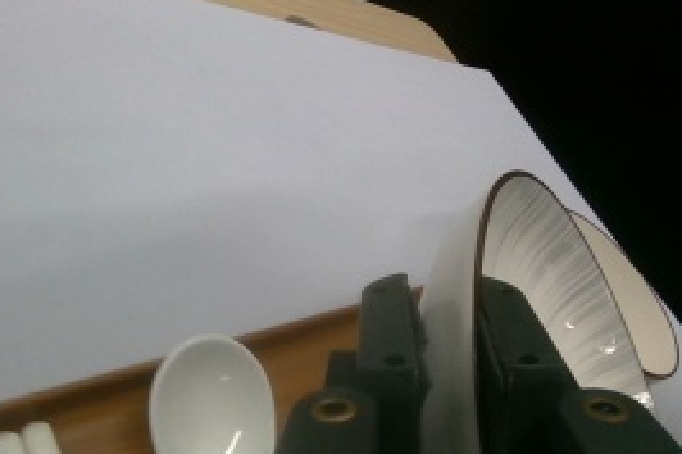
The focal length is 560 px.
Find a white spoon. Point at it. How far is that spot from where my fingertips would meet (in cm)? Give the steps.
Where the fingertips would meet: at (432, 324), depth ≈ 11.4 cm
White spoon: at (214, 401), depth ≈ 18.3 cm
Forward = object depth - fingertip depth = 18.3 - 11.4 = 6.9 cm
Right of the fingertips ≈ -6.6 cm
Down from the fingertips ≈ 3.0 cm
Straight-line distance = √(forward² + right² + down²) = √(6.9² + (-6.6)² + 3.0²) = 10.0 cm
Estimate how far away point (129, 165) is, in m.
0.237
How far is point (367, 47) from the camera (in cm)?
46.0
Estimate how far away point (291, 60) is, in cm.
36.8
